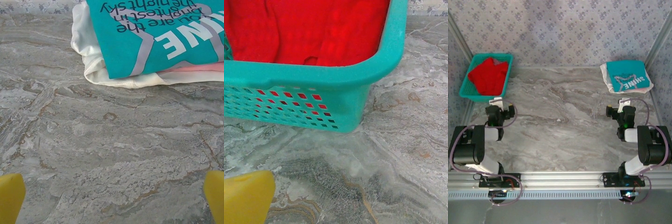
Q: how to center the jaws on the red t-shirt at (304, 28)? left or right, up or down, how much
A: Left 7.6 cm / up 6.8 cm
Q: camera to the red t-shirt at (304, 28) distance pls
A: About 22.8 cm
